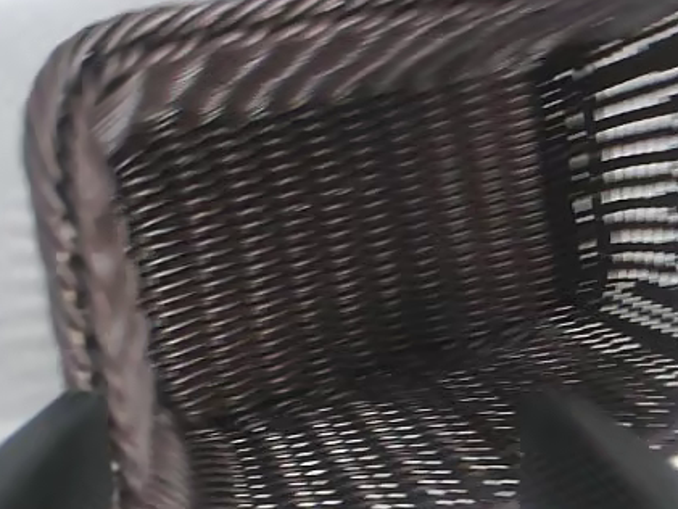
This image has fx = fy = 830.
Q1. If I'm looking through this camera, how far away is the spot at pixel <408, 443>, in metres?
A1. Estimated at 0.316 m.

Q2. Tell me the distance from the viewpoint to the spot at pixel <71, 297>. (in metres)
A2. Somewhere near 0.208 m.

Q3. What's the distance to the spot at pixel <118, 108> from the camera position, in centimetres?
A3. Approximately 23.8 cm.

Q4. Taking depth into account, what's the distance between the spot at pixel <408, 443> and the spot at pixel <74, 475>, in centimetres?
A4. roughly 22.9 cm

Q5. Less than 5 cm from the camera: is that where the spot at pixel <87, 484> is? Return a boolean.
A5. false

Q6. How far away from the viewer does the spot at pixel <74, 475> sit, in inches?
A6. It's 3.9 in away.

